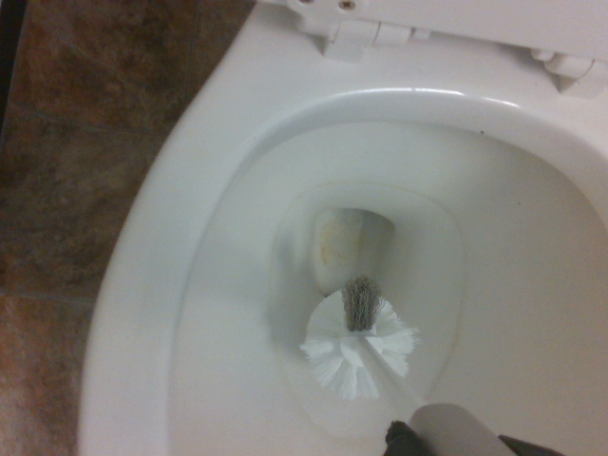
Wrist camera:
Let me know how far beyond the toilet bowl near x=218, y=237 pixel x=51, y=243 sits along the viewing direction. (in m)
Approx. 0.304 m
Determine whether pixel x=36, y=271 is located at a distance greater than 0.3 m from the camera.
Yep
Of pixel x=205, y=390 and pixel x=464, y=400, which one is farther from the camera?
Pixel x=464, y=400
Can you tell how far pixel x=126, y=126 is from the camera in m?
Approx. 0.683 m
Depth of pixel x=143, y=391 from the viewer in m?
Approx. 0.271 m
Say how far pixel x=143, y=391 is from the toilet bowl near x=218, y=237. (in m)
Approx. 0.098 m
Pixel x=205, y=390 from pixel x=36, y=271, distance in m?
Approx. 0.366 m
